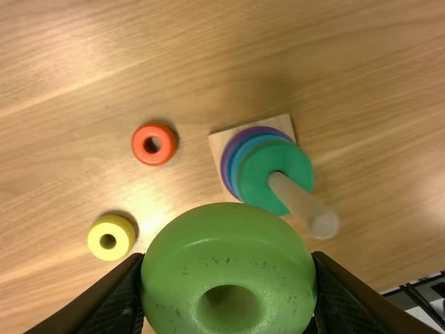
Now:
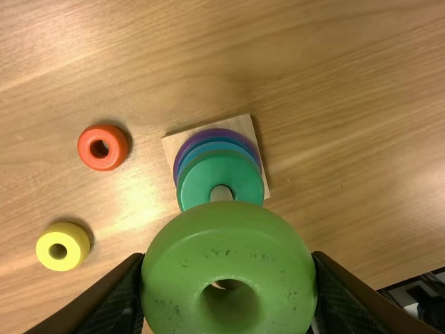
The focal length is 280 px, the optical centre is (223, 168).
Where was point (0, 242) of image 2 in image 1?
[52, 233]
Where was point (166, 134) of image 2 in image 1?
[212, 132]
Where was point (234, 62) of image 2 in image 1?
[274, 68]
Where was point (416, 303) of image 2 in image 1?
[442, 298]
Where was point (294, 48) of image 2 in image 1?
[328, 56]
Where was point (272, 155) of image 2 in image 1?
[307, 153]
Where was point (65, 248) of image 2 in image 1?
[114, 239]
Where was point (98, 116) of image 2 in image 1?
[149, 116]
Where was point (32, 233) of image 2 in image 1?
[82, 225]
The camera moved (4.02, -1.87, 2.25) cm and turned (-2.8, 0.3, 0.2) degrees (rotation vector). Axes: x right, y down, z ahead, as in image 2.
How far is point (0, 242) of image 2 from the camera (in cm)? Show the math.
Match in image 1: (52, 233)
Lens distortion: small
Without the rotation = (52, 233) rotated by (2.8, -0.3, -0.2) degrees = (52, 220)
Parallax in x = 52 - 0 = 52 px
Pixels from centre = 52 - 223 = -171 px
Depth = (focal length * move right - pixels from centre * move ahead) / parallax = (280 * 4.02 - (-171) * 2.25) / 52 = (1125.6 - (-384.75)) / 52 = 1510.35 / 52 = 29.0 cm
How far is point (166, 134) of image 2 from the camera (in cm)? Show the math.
Match in image 1: (212, 132)
Lens distortion: small
Without the rotation = (212, 132) rotated by (2.8, -0.3, -0.2) degrees = (210, 118)
Parallax in x = 210 - 166 = 44 px
Pixels from centre = 210 - 223 = -13 px
Depth = (focal length * move right - pixels from centre * move ahead) / parallax = (280 * 4.02 - (-13) * 2.25) / 44 = (1125.6 - (-29.25)) / 44 = 1154.85 / 44 = 26.2 cm
